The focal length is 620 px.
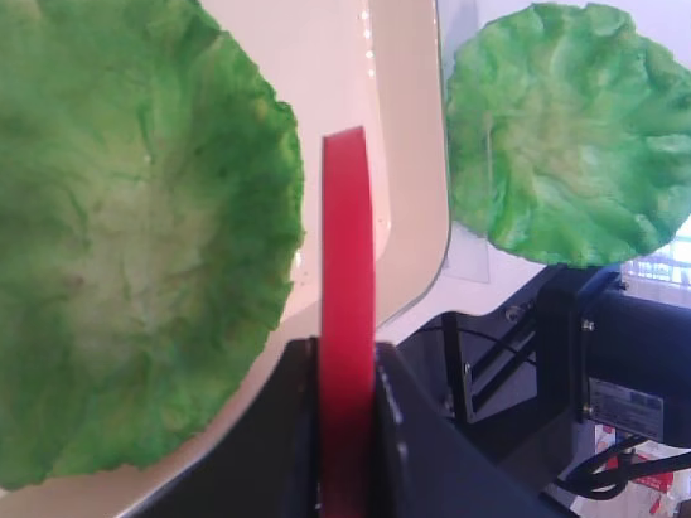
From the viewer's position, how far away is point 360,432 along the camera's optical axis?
9.4cm

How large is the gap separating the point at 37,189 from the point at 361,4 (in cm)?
14.1

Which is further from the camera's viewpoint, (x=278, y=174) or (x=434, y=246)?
(x=434, y=246)

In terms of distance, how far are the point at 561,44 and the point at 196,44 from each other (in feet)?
0.526

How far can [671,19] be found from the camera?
0.472 m

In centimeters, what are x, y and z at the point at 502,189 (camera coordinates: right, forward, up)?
(7.3, 28.6, 3.2)

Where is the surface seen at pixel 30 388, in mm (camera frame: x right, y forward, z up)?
(-69, 138, -28)

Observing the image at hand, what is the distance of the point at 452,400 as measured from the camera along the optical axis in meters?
1.645

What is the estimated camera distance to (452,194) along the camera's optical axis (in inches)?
10.65

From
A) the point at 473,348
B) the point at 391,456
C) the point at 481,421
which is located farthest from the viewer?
the point at 473,348

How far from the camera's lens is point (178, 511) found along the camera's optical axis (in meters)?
0.066

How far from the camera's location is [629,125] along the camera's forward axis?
0.246m

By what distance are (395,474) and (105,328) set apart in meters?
0.097

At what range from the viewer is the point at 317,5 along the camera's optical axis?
207 millimetres

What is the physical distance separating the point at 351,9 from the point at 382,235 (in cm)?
9.0

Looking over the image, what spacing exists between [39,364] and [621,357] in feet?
1.248

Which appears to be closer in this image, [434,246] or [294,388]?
[294,388]

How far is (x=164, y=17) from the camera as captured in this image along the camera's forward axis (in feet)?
0.460

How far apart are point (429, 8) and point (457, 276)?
0.119 meters

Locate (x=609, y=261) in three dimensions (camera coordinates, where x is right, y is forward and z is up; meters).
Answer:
(0.116, 0.276, -0.001)

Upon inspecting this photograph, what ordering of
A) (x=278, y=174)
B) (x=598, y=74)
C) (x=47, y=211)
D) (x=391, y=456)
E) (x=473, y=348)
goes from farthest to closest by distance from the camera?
(x=473, y=348) > (x=598, y=74) > (x=278, y=174) > (x=47, y=211) > (x=391, y=456)

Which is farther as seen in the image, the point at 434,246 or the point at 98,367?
the point at 434,246

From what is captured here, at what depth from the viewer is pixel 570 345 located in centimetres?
43.0
